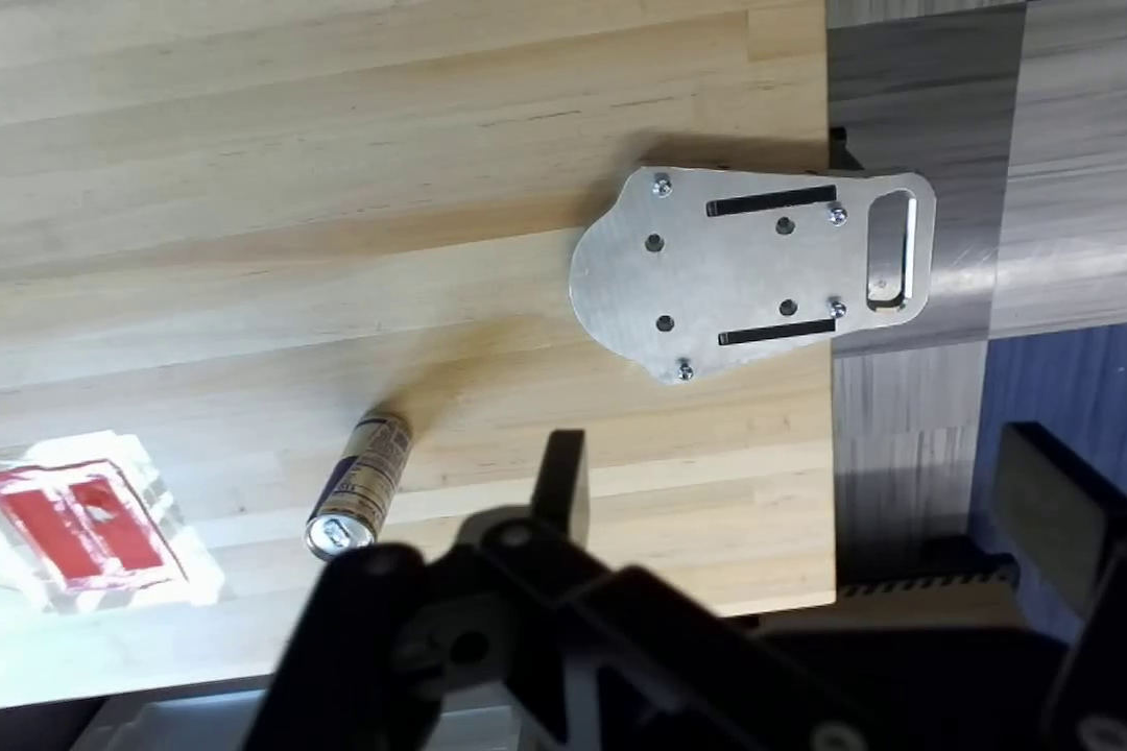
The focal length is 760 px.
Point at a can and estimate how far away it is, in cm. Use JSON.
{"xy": [345, 519], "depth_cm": 56.2}
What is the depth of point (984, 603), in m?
1.62
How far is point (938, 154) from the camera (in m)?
1.30
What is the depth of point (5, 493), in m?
0.70
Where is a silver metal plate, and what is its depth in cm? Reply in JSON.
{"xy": [694, 283], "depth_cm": 59.9}
